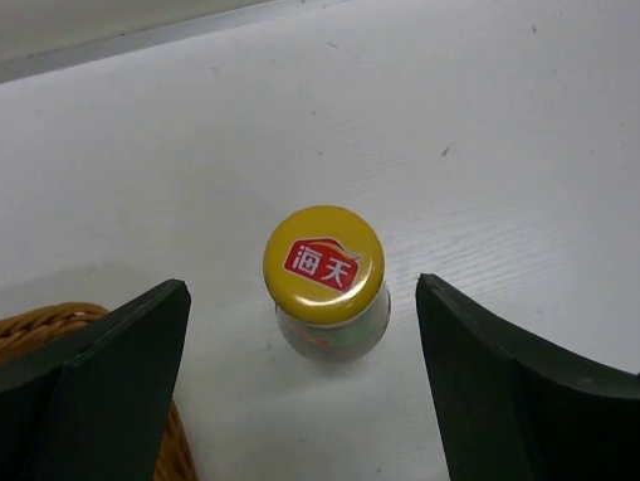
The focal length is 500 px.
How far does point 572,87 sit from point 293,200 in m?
0.217

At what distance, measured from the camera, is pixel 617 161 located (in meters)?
0.337

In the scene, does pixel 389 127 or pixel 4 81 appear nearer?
pixel 389 127

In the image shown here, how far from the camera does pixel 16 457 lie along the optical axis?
66 mm

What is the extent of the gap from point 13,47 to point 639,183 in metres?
0.480

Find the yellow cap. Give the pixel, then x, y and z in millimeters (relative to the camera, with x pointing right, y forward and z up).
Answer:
(325, 267), at (1, 136, -7)

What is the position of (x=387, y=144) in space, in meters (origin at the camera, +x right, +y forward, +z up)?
(0.048, 0.346, 0.068)

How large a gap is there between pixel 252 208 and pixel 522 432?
281 millimetres

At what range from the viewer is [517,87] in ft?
1.158

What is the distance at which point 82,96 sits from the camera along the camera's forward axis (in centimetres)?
36.7

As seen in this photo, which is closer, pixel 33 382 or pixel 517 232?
pixel 33 382

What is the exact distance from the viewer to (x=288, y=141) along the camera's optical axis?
35.0 centimetres

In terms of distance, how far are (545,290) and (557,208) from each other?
0.057 metres

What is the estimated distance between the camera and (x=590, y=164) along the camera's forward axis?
0.337 metres

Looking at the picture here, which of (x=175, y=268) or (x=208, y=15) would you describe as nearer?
(x=175, y=268)

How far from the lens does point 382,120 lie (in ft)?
1.151

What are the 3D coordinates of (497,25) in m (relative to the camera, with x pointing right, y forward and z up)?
(0.134, 0.366, 0.162)

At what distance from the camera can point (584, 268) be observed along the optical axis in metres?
0.320
